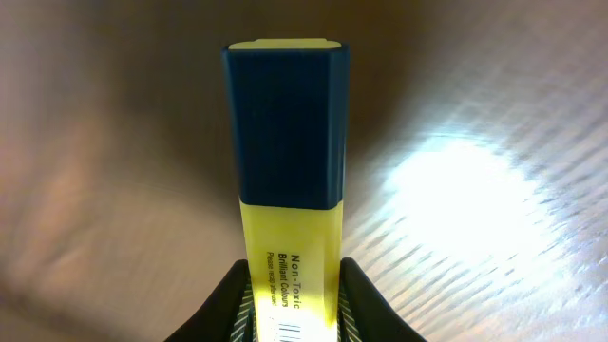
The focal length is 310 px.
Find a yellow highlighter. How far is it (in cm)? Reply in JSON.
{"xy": [286, 72], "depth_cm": 5.6}
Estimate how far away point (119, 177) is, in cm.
12.1
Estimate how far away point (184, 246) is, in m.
0.13
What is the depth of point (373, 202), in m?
0.11
